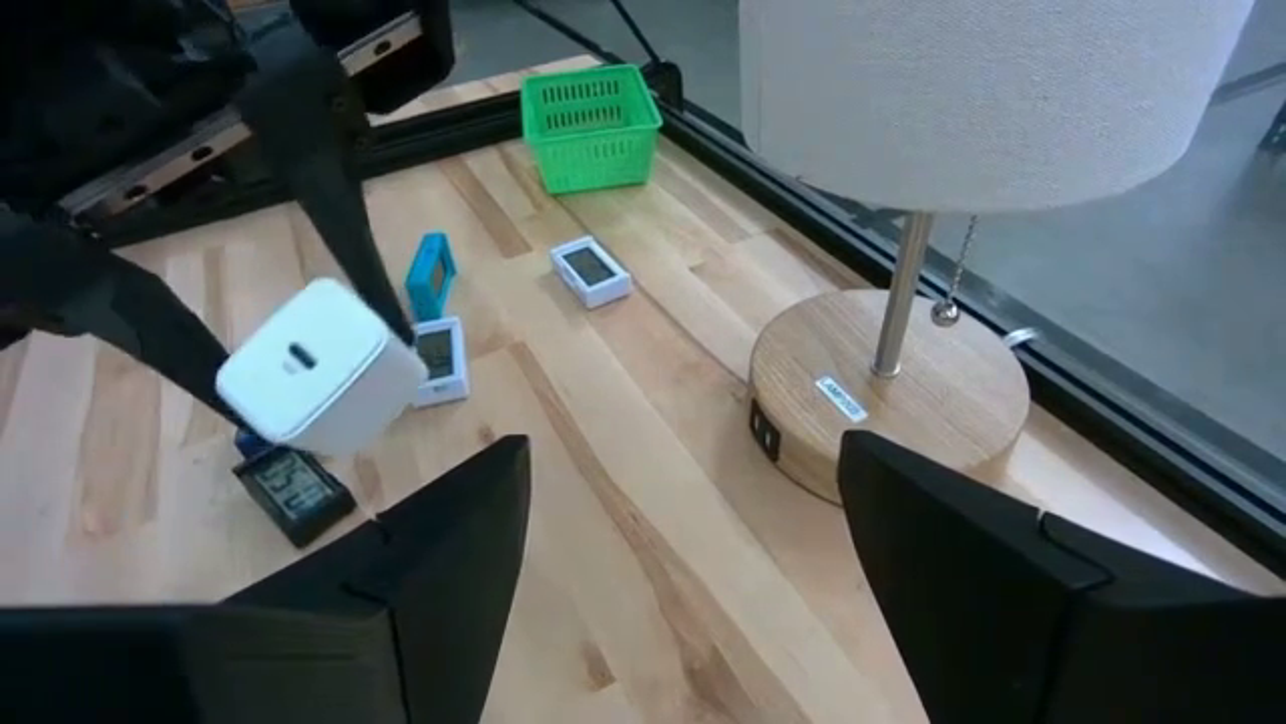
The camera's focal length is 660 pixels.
<question>Moving the green basket @ (583, 101) so it sits at the white plug-in charger block @ (318, 381): farther from the camera, or closer to the camera?
a) farther b) closer</question>
<answer>b</answer>
<question>If the white plug-in charger block @ (318, 381) were slid to the green basket @ (583, 101), which way would it move in the image, down or up?
a) down b) up</question>
<answer>b</answer>
<question>Is the white plug-in charger block @ (318, 381) under 8.3cm across?
a) No b) Yes</question>
<answer>b</answer>
<question>In terms of the image's left and right, which way does the white plug-in charger block @ (318, 381) go to reach the green basket @ (583, 101)?
a) left b) right</question>
<answer>b</answer>
